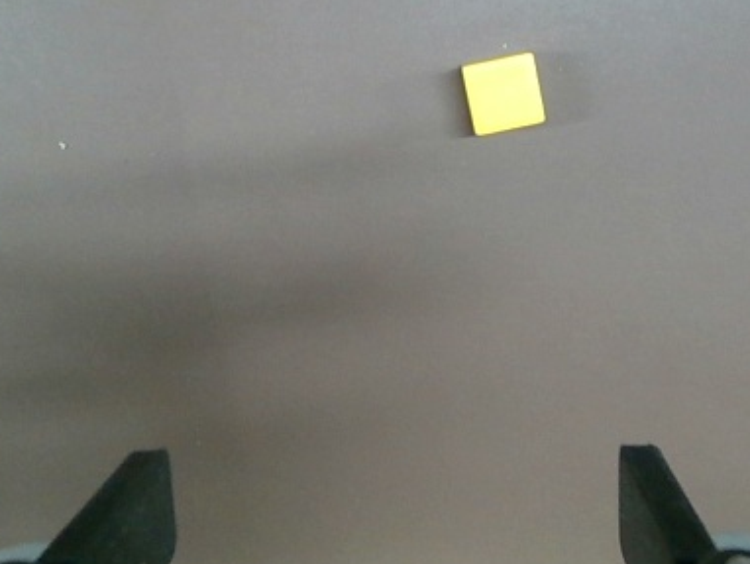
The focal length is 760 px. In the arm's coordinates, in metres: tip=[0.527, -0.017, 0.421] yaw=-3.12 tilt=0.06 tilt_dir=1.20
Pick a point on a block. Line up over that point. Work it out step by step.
Block: at (503, 93)
Where the gripper would land: (440, 165)
Gap right in the image ≈ 0.046 m
Gap up in the image ≈ 0.057 m
Image right, in the arm's axes = (cos(yaw), sin(yaw)) = (cos(-3.12), sin(-3.12)) = (-1.000, -0.022)
Image up, in the arm's axes = (-sin(yaw), cos(yaw)) = (0.022, -1.000)
Move = gap right × image right + gap up × image up = 0.046 × (-1.000, -0.022) + 0.057 × (0.022, -1.000) = (-0.045, -0.058) m
New position = tip + move = (0.527, -0.017) + (-0.045, -0.058) = (0.482, -0.075) m
Distance to move = √((-0.045)² + (-0.058)²) = 0.073 m
Lined up before moving (within 0.02 m)? 0.073 ≥ 0.02, so no
